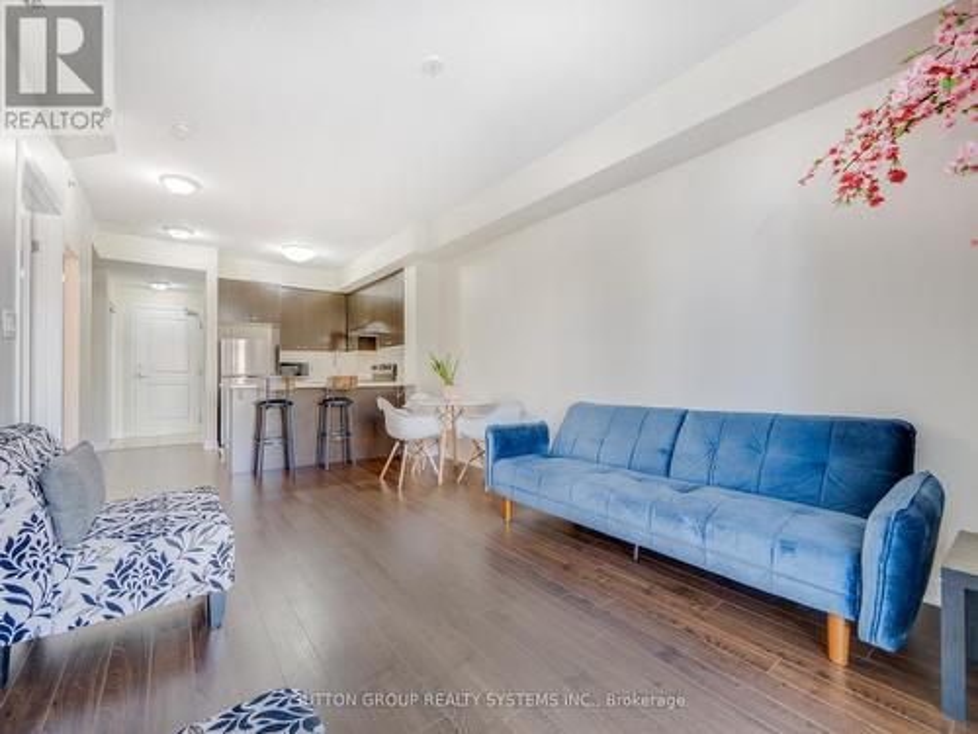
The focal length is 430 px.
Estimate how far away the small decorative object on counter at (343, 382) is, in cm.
516.8
